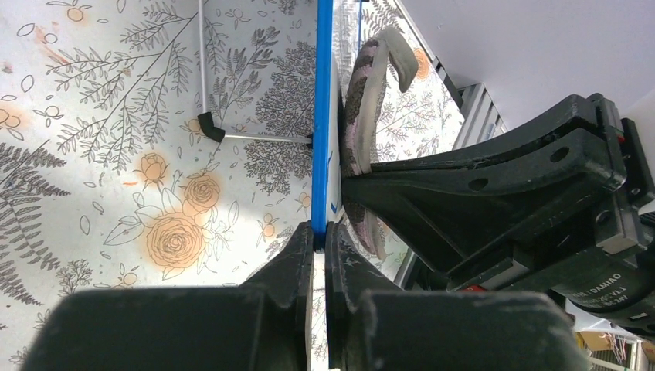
Pixel (324, 230) — depth, in centimeters? No need to be exact. Format: JSON
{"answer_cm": 13}
Pixel (26, 205) — depth, in centimeters? No need to be exact. Format: JSON
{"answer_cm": 19}
Pixel (504, 86) — depth, in centimeters? No need to be exact. Format: JSON
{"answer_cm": 53}
Pixel (144, 86) — depth, in centimeters? No need to be exact. Format: JSON
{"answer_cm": 23}
Pixel (305, 210) — depth, in centimeters? No need to be exact. Format: JSON
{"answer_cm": 32}
Pixel (403, 129) — depth, in centimeters? No need to be exact. Format: JSON
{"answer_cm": 41}
How far does pixel (106, 70) lie from the point of view of this shot, in centimeters? No need to be exact. Format: JSON
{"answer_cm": 22}
What's the as-the-crow-flies distance from pixel (324, 230) to pixel (106, 70), in centimeters? No need to be exact. Format: JSON
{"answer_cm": 20}
